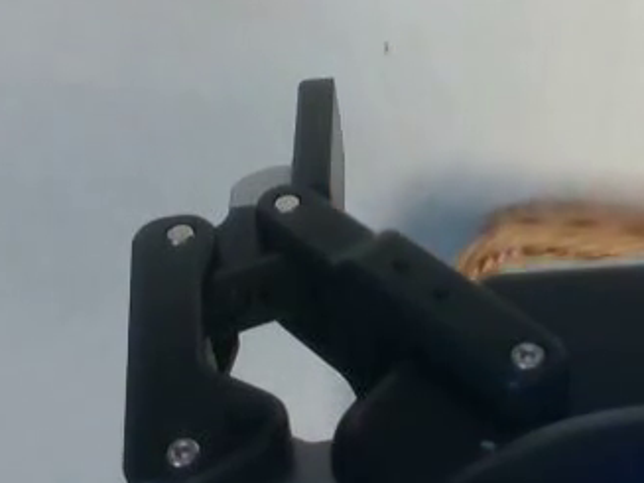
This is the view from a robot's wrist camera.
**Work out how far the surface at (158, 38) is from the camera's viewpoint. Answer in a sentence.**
From where the picture was taken, the surface at (158, 38) is about 488 mm away.

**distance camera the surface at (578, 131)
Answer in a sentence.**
The distance between the lens and the surface at (578, 131) is 505 mm.

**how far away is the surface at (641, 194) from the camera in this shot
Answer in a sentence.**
The surface at (641, 194) has a depth from the camera of 524 mm.

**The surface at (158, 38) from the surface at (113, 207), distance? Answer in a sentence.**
A straight line from the surface at (158, 38) to the surface at (113, 207) would be 91 mm long.

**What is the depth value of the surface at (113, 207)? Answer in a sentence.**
Measured from the camera, the surface at (113, 207) is 544 mm away.

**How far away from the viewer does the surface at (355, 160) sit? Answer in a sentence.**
From the lens, the surface at (355, 160) is about 520 mm away.

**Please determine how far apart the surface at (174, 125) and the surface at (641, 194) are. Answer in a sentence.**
The distance separating the surface at (174, 125) and the surface at (641, 194) is roughly 206 mm.

